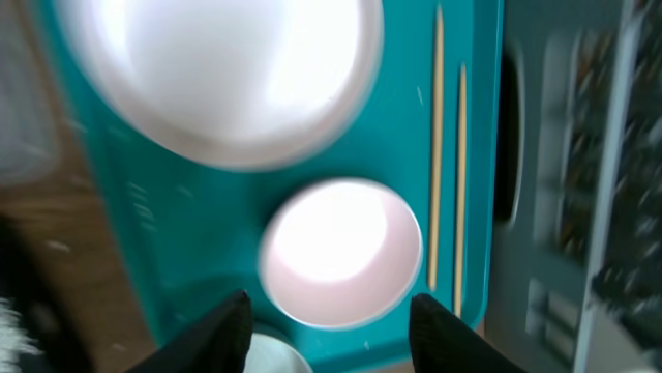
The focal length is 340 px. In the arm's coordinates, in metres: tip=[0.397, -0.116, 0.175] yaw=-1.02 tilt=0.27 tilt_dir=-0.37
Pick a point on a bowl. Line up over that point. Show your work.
Bowl: pixel (341, 252)
Spot straight below the gripper: (282, 165)
Offset right in the image: about 0.047 m
Offset up in the image: about -0.076 m
Image right, in the arm's axes = (cos(yaw), sin(yaw)) = (cos(-1.02), sin(-1.02)) = (0.523, -0.852)
Image up, in the arm's axes = (-sin(yaw), cos(yaw)) = (0.852, 0.523)
Move = offset right * image right + offset up * image up = 0.047 * (0.523, -0.852) + (-0.076) * (0.852, 0.523) = (-0.040, -0.080) m
Goal = tip + move = (0.397, -0.116) + (-0.040, -0.080) = (0.357, -0.196) m
Length of the move = sqrt((-0.040)^2 + (-0.080)^2) = 0.089 m
Lined up before the move (within 0.02 m)? 0.089 >= 0.02, so no
